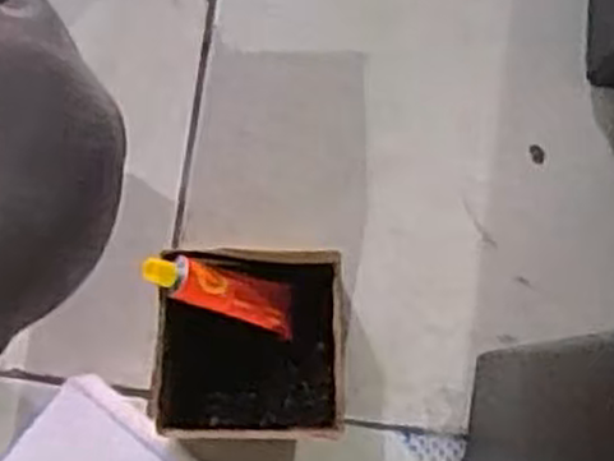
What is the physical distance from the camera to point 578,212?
1.913ft

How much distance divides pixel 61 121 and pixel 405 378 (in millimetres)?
351

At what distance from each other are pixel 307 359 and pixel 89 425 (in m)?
0.121

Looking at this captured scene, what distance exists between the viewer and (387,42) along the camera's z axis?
23.55 inches

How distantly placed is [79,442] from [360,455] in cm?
15.6

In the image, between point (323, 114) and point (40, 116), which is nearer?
point (40, 116)

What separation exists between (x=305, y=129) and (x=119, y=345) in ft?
0.538

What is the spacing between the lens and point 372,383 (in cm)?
57.1

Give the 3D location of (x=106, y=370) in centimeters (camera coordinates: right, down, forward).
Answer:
(-11.3, 7.9, 57.0)

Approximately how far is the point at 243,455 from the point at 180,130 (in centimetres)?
18.7

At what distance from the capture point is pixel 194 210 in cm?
58.5

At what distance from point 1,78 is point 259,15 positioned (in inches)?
14.48

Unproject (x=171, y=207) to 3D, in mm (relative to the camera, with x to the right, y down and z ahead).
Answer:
(-79, -13, 585)

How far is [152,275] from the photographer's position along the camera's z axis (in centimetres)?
50.1

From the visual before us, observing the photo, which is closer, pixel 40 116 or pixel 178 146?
pixel 40 116

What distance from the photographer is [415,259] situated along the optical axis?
583 mm

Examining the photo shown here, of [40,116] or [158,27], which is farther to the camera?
[158,27]

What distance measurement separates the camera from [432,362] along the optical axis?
571 millimetres

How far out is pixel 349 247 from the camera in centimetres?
58.5

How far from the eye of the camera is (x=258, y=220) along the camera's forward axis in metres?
0.587

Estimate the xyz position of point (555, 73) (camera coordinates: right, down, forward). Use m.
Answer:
(0.146, -0.092, 0.592)
